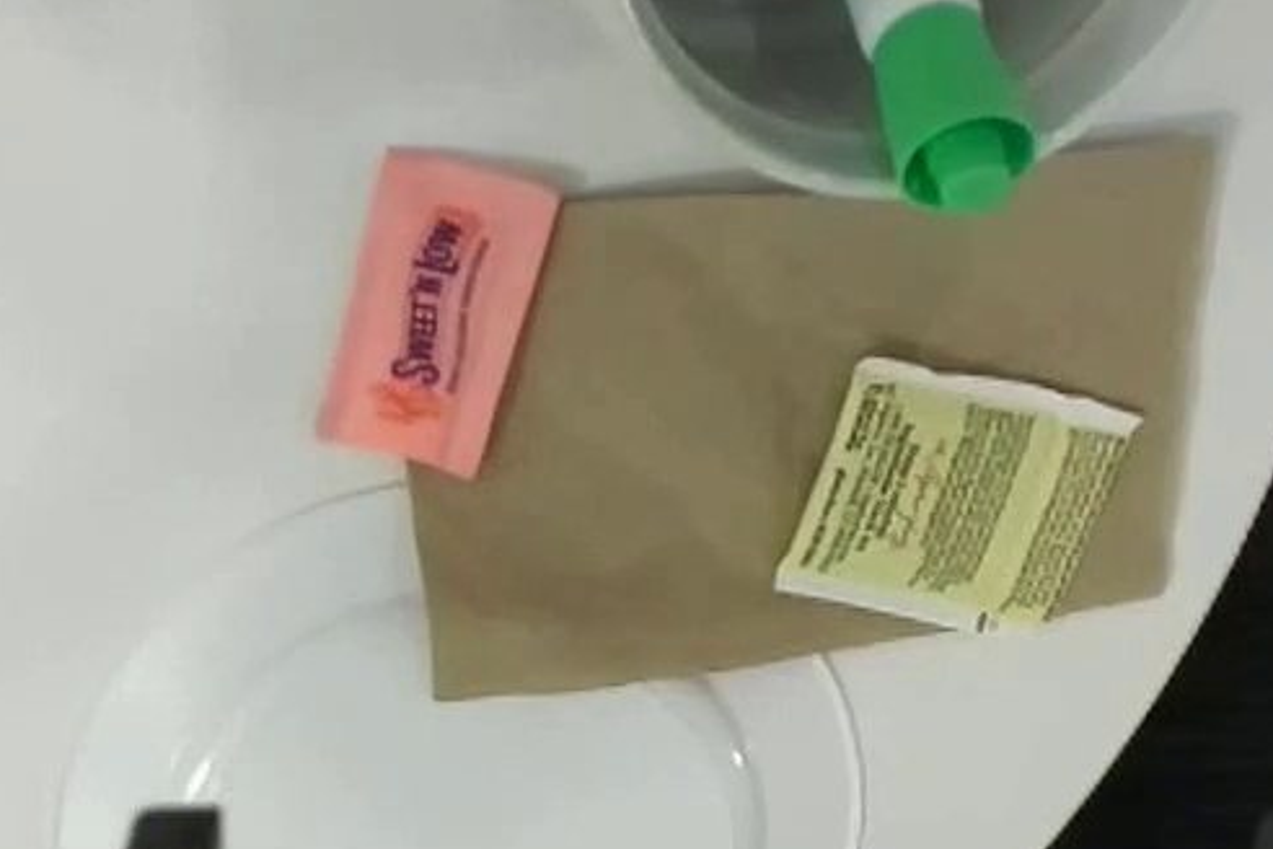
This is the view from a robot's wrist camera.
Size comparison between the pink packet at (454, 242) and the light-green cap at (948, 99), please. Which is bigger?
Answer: pink packet
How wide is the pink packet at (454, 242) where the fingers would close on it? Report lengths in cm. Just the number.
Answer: 3.4
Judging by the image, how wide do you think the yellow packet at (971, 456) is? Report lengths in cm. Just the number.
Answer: 6.3
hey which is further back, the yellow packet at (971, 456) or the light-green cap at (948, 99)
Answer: yellow packet
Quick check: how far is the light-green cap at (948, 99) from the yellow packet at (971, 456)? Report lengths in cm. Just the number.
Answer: 16.7
